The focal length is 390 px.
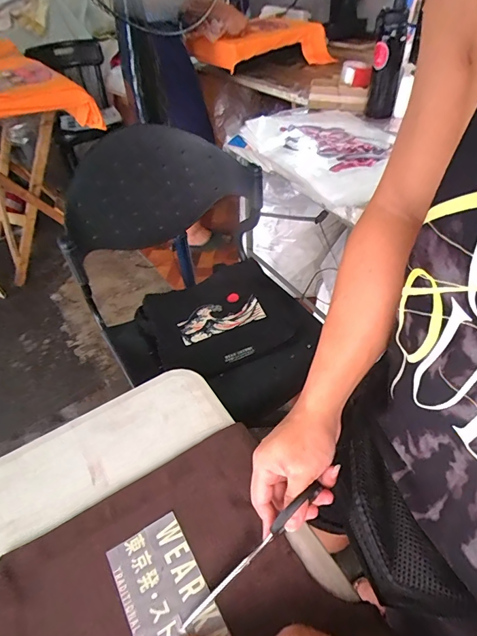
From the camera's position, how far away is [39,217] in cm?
178.0

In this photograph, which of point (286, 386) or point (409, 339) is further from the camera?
point (286, 386)

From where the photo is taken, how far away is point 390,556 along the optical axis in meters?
0.335

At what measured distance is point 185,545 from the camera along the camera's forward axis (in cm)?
40.0

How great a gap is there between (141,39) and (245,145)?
1.267ft

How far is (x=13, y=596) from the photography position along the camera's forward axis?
36.9 centimetres

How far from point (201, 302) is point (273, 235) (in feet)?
2.183

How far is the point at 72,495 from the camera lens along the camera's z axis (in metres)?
0.447

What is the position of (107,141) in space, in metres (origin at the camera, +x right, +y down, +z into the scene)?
(-0.266, -0.359, 0.802)

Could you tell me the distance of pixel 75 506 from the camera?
43.7 centimetres

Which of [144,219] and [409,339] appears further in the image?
[144,219]

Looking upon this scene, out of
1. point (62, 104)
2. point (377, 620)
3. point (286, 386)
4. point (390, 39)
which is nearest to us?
point (377, 620)

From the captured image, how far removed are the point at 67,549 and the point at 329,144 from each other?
1.071 m

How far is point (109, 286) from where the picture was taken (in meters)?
1.858

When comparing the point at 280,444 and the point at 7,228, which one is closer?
the point at 280,444

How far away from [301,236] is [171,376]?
107.4 centimetres

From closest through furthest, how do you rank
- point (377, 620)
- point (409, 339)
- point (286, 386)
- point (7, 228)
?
point (409, 339), point (377, 620), point (286, 386), point (7, 228)

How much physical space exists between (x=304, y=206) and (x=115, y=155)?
81.8cm

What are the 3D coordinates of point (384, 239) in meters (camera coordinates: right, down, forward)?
(0.138, -0.074, 0.366)

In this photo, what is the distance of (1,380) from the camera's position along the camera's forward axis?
1.489 m

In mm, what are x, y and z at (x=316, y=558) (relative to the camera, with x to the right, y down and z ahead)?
(80, 245, 385)

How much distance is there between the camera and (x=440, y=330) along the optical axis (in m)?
0.266

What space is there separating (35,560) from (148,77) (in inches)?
36.81
